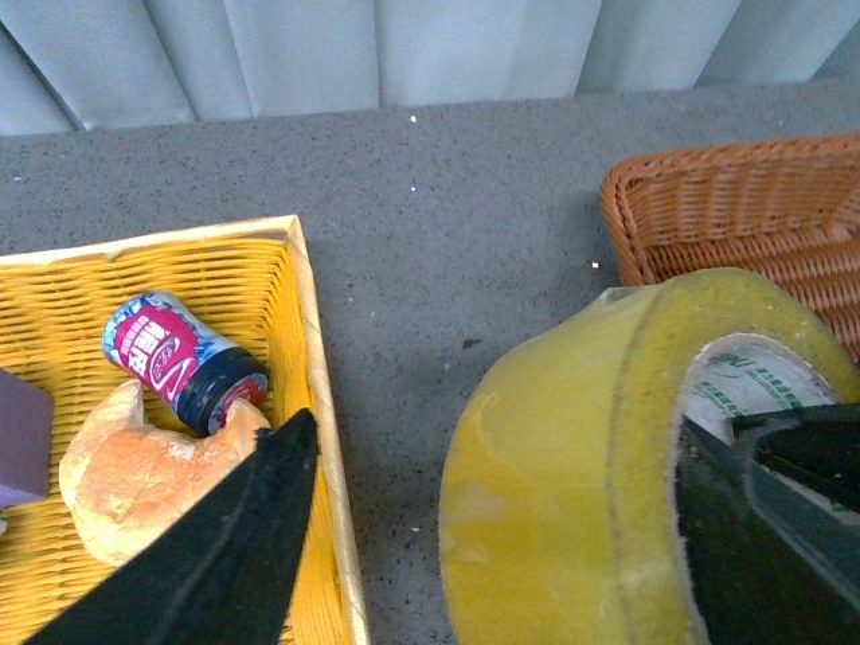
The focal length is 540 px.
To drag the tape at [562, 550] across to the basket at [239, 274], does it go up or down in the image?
Up
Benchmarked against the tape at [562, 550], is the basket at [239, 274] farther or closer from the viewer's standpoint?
Farther
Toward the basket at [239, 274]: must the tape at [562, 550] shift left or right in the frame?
Left
